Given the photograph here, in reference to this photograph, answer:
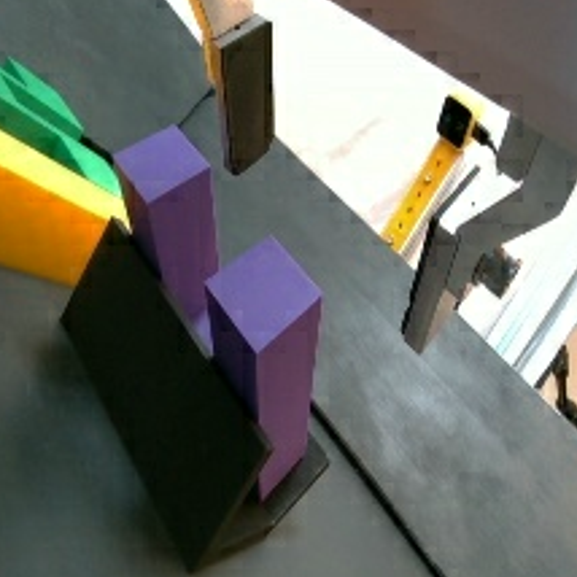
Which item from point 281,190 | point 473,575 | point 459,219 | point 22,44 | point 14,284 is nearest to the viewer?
point 459,219

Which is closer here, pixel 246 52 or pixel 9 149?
pixel 246 52

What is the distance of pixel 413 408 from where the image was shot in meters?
0.399

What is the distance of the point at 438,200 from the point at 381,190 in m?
0.091

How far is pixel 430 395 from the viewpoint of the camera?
40.9 centimetres

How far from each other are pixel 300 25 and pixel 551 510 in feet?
2.014

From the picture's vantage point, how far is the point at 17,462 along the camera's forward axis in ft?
0.456

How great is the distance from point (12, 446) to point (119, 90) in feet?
1.454

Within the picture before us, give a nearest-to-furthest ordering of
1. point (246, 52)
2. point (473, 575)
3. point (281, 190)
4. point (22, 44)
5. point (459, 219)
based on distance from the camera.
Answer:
1. point (459, 219)
2. point (246, 52)
3. point (473, 575)
4. point (22, 44)
5. point (281, 190)

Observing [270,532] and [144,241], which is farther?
[270,532]

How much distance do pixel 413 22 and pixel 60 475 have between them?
0.151 m

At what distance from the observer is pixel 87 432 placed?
0.171 metres

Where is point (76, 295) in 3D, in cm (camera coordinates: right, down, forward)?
(-10.4, 0.3, 21.1)

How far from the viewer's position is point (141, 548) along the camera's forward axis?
0.149 meters

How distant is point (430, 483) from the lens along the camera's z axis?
360 mm

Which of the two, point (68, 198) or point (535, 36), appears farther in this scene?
point (68, 198)

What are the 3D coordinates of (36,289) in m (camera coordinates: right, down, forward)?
(-0.128, 0.001, 0.217)

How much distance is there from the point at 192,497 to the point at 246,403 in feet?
0.115

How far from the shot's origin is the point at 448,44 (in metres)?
0.071

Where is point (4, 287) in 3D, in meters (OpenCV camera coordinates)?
(-0.133, 0.000, 0.200)

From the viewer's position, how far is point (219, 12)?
0.137 metres

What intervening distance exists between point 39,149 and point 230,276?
0.237m

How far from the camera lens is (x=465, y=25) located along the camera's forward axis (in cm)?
6.8
